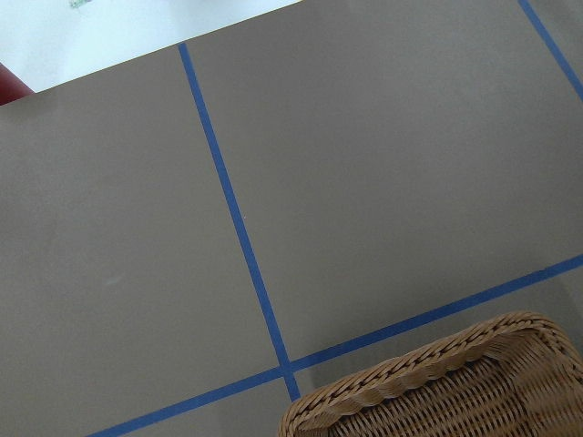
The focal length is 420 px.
<question>how far away is point (268, 71) from the camera in this shot</question>
<answer>50.4cm</answer>
<question>How far away does point (370, 98) sit from the point where this was shot?</question>
<answer>48.4cm</answer>
<question>Estimate how far from the lens point (188, 77) is.</question>
<answer>51.0cm</answer>
